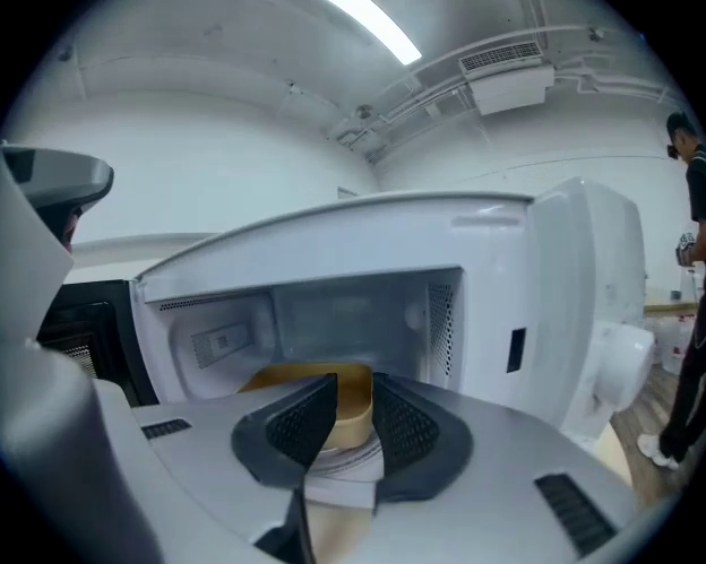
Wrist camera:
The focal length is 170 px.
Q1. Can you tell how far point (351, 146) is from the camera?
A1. 2.298 metres

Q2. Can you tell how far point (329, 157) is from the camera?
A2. 2.069 metres

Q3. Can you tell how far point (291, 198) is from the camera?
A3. 1.714 metres

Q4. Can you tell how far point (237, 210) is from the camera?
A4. 1.334 metres

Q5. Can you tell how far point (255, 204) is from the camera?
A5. 1.446 metres

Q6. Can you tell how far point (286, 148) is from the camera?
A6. 1.627 metres

